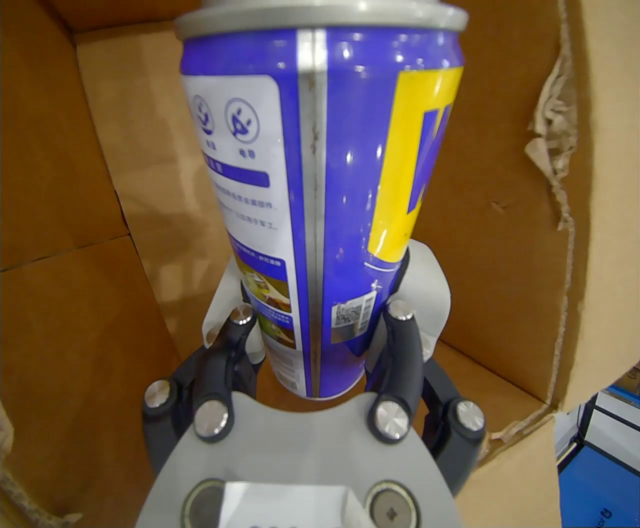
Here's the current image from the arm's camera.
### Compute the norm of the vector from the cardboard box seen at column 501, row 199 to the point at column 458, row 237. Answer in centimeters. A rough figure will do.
around 4 cm

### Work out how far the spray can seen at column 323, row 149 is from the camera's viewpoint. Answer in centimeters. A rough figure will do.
around 5 cm

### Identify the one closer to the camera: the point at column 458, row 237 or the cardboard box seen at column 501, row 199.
the cardboard box seen at column 501, row 199

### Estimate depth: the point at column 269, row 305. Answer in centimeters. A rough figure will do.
around 8 cm

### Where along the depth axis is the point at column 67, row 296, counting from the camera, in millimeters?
around 101 mm

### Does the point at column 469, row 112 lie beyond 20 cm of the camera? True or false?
false

